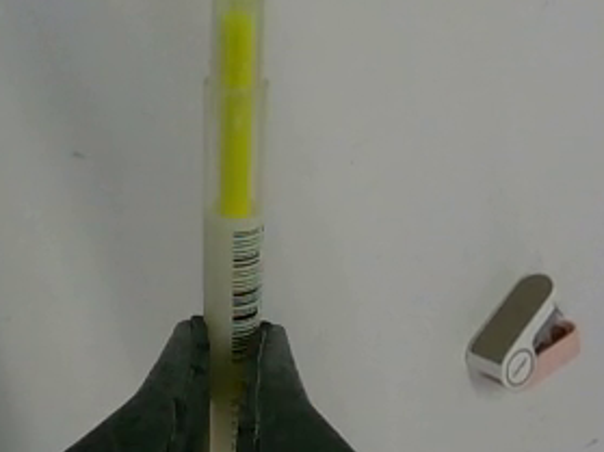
Please report the distance between the lens and pixel x=81, y=135. I'd say 34.8 centimetres.
Please report the distance between the lens and pixel x=425, y=316. I'd say 45.7 centimetres.
Please report the distance between the lens and pixel x=421, y=154. I'd say 43.7 centimetres.
